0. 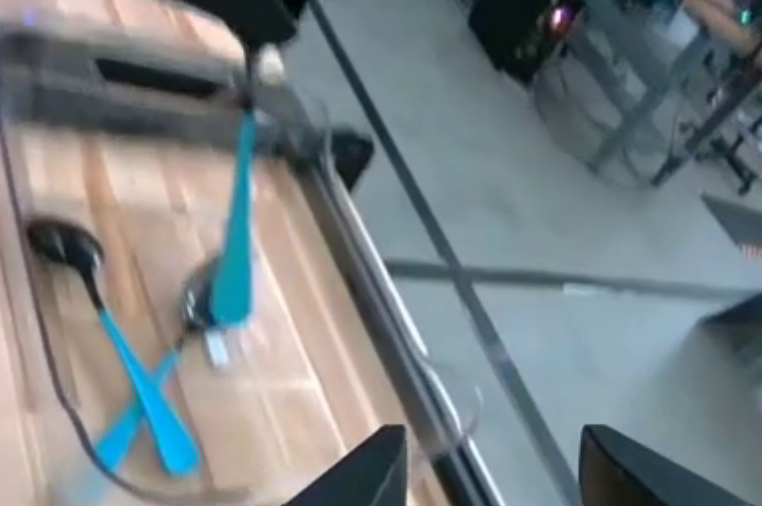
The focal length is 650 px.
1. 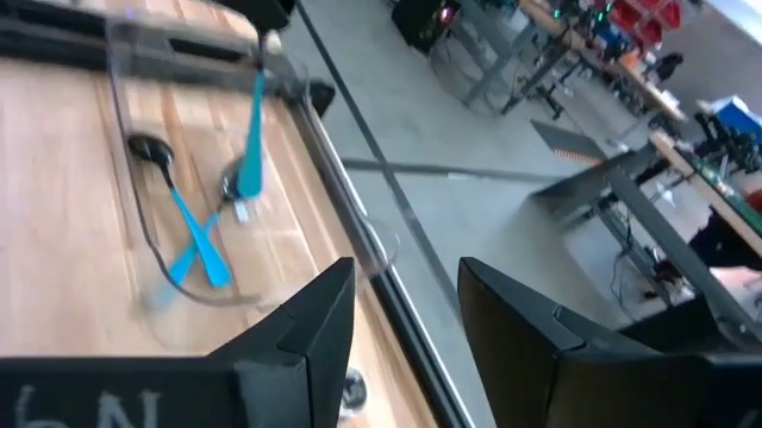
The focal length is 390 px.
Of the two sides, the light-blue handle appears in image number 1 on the left.
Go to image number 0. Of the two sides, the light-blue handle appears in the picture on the left.
